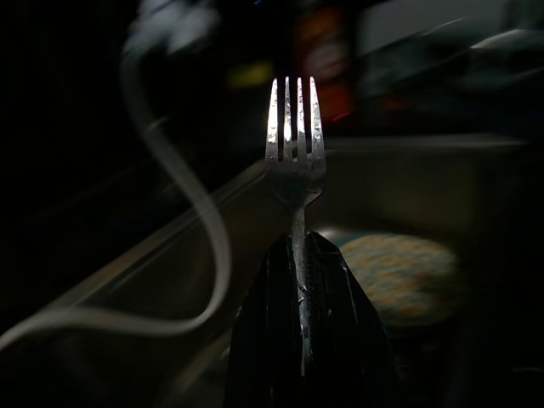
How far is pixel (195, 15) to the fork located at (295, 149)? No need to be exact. 264 mm
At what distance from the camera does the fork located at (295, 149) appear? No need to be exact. 122 mm
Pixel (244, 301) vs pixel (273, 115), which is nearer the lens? pixel (244, 301)
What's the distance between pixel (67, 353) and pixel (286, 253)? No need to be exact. 316 mm
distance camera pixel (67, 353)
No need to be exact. 309 mm
